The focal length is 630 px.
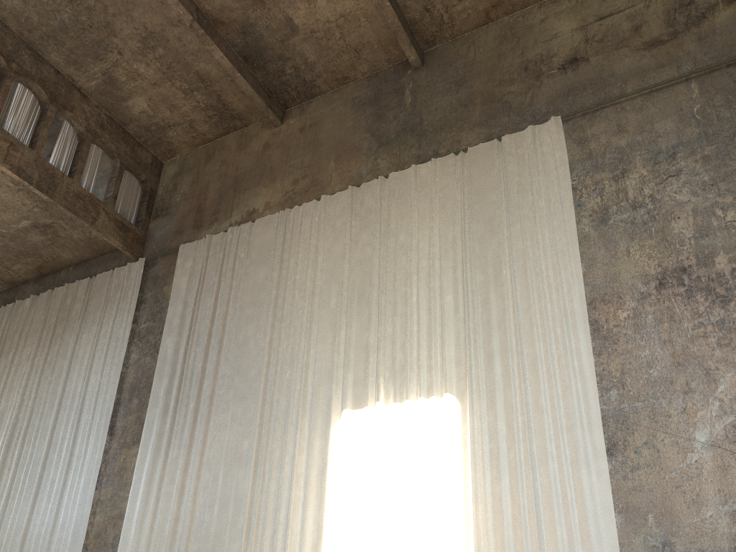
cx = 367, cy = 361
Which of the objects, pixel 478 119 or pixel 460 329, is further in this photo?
pixel 478 119

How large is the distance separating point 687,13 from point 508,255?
459 cm

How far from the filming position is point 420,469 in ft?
27.2

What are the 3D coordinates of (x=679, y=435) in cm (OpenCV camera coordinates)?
(351, 83, 712)

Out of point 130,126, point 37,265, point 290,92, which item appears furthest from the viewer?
point 37,265

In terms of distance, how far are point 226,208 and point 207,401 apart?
4456 millimetres

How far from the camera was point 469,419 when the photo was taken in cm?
819

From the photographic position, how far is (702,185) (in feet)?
26.9

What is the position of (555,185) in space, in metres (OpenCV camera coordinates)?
(2.69, -2.54, 9.08)

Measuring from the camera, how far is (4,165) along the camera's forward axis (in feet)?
36.6

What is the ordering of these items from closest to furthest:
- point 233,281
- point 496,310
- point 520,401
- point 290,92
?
point 520,401, point 496,310, point 233,281, point 290,92

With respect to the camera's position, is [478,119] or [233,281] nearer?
[478,119]

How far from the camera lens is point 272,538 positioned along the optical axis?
9.02 m

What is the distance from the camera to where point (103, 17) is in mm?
11510

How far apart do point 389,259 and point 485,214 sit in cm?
165

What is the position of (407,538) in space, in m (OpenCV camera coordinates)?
(0.50, 2.24, 8.00)

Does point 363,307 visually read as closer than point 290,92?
Yes

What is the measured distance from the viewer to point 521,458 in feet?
25.3

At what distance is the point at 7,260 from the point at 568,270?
42.5 ft

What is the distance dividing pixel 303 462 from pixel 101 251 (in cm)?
824

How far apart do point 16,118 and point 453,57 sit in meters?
8.27

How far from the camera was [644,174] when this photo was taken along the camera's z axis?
8.65m

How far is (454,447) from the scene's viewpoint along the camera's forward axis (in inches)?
323
